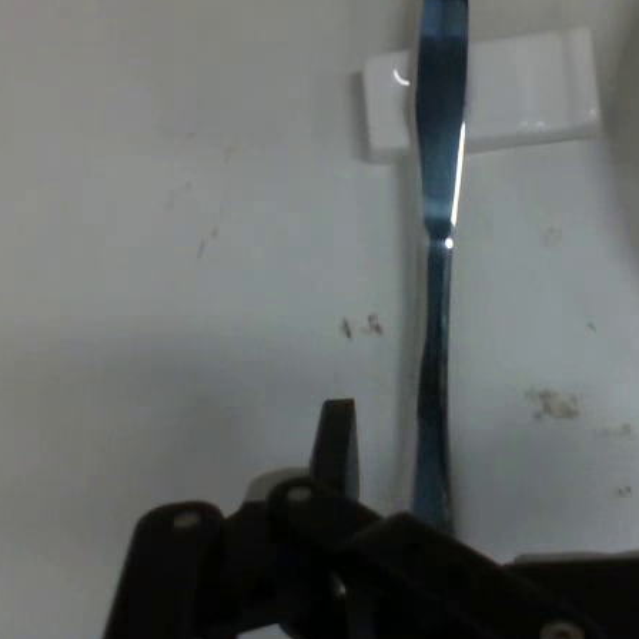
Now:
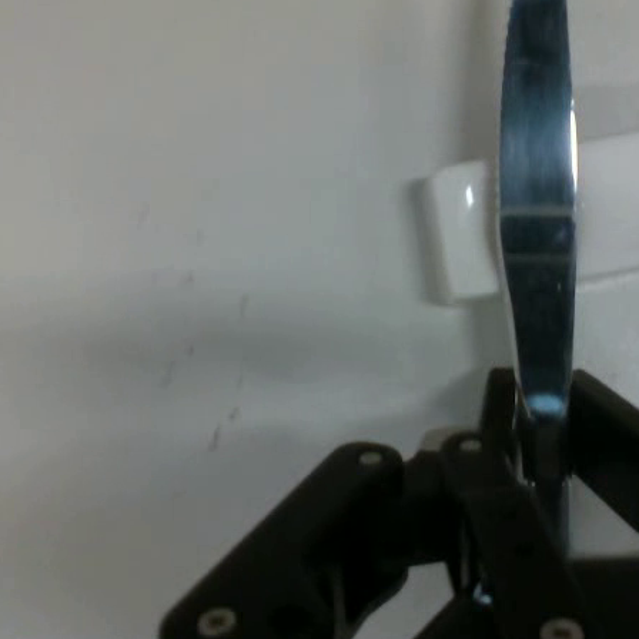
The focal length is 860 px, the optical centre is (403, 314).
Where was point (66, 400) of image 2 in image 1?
[104, 212]
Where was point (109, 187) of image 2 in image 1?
[146, 65]
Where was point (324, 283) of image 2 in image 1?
[291, 142]
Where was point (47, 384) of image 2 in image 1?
[92, 200]
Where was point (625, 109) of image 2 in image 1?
[513, 31]
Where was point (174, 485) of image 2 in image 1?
[175, 278]
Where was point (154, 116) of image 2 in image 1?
[182, 17]
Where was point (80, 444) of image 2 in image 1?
[111, 244]
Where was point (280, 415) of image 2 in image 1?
[252, 233]
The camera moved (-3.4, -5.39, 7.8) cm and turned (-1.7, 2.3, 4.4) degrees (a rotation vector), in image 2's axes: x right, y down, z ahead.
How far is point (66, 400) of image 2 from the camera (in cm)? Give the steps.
In image 1: (104, 212)
Lens distortion: small
With the camera's turn undone = (104, 212) rotated by (1.7, -2.3, -4.4) degrees = (55, 209)
Disparity in y = 209 − 400 = -191 px
Pixels from centre = 209 − 314 = -105 px
Depth = (focal length × move down − pixels from centre × move ahead) / disparity = (860 × (-5.39) − (-105) × 7.8) / (-191) = (-4635.4 − (-819)) / (-191) = -3816.4 / (-191) = 20.0 cm
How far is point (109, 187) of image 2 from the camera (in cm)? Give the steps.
In image 1: (146, 65)
Lens distortion: small
With the camera's turn undone = (146, 65) rotated by (1.7, -2.3, -4.4) degrees = (86, 56)
Disparity in y = 56 − 187 = -131 px
Pixels from centre = 56 − 314 = -258 px
Depth = (focal length × move down − pixels from centre × move ahead) / disparity = (860 × (-5.39) − (-258) × 7.8) / (-131) = (-4635.4 − (-2012.4)) / (-131) = -2623 / (-131) = 20.0 cm
